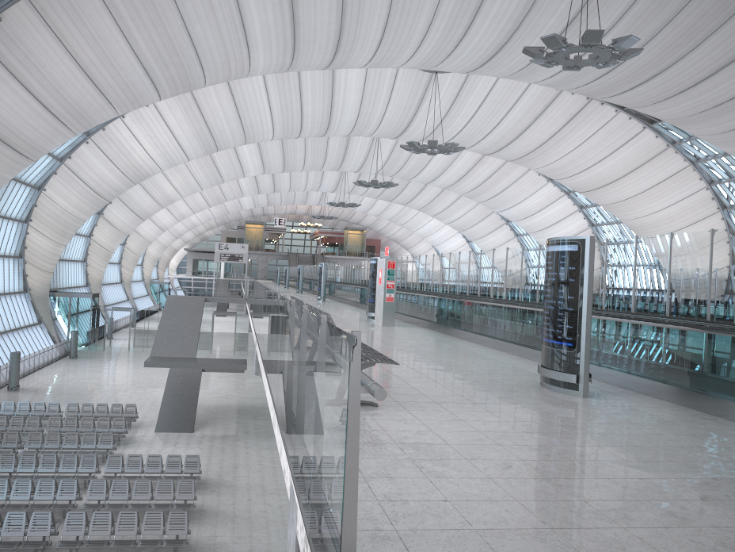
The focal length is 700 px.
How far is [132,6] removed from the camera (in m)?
25.1

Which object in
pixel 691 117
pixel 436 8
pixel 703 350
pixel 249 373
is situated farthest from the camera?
pixel 249 373

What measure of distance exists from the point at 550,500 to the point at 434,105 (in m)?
44.5

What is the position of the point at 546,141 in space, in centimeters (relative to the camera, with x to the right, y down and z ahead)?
(1261, -949, 4971)

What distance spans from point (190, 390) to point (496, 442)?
25851 millimetres

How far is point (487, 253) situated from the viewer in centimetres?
1915

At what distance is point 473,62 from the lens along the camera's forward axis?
34.0 metres

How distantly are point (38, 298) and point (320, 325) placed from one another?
48090 millimetres

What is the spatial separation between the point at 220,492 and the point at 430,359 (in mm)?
11037

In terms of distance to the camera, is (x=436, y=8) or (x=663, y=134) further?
(x=663, y=134)

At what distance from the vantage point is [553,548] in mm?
3429

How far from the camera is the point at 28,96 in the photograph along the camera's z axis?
2653 centimetres

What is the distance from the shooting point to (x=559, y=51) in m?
23.7

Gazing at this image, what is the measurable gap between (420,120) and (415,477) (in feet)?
150

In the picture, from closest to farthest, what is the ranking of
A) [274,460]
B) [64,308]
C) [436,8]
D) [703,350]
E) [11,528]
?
[703,350] → [11,528] → [274,460] → [436,8] → [64,308]

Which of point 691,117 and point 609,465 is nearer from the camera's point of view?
point 609,465

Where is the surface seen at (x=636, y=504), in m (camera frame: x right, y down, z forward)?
(1.60, 1.35, 4.22)

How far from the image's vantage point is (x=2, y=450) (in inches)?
841

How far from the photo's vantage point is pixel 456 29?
3036cm

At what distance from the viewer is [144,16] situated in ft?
84.3

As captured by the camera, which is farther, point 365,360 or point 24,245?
point 24,245

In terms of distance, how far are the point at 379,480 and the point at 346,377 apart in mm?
2126

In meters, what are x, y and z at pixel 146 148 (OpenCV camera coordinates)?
(-14.22, -8.16, 44.78)
